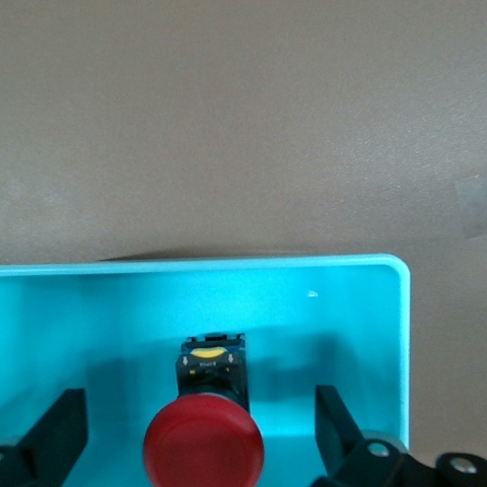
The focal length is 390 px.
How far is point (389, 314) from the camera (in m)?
0.13
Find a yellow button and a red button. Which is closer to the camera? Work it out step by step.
Yellow button: at (214, 352), depth ≈ 15.7 cm
Red button: at (202, 440), depth ≈ 12.1 cm
Depths: 12.1 < 15.7
Closer to the camera: red button
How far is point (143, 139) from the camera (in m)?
0.19
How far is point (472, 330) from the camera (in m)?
0.19
